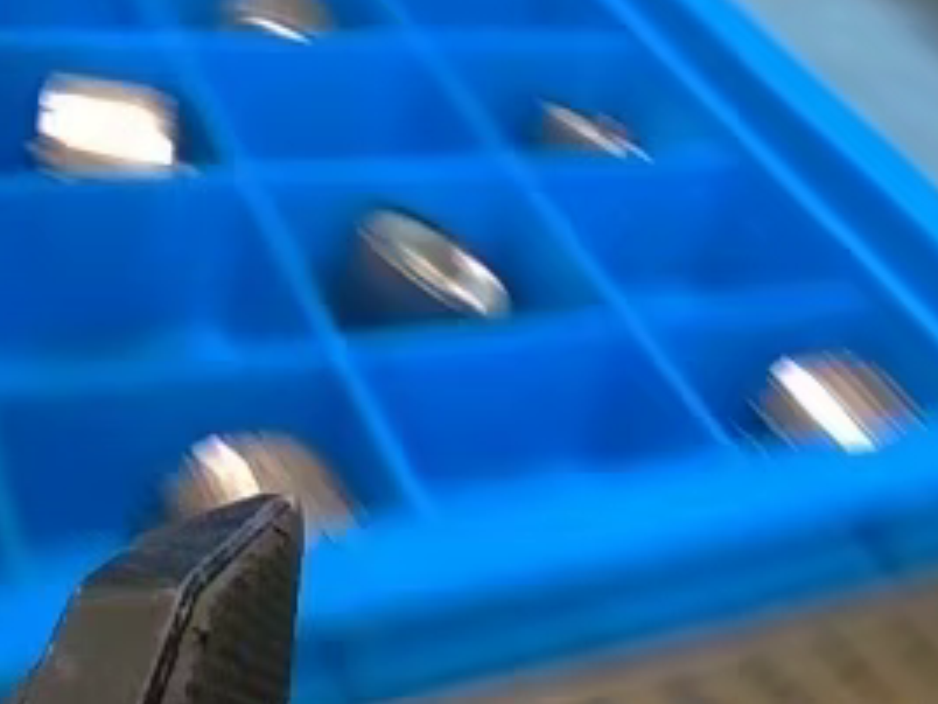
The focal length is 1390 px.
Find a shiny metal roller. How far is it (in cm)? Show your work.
Position in the image: (820, 397)
Edges: (757, 402), (915, 402)
Span in pixels = 915 - 757 = 158 px
Actual span ≈ 2.9 cm
Distance = focal length · actual span / span in pixels = 1390 · 2.9 / 158 = 25.5 cm
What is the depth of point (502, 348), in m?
0.229
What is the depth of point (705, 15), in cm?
31.0
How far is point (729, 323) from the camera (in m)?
0.253
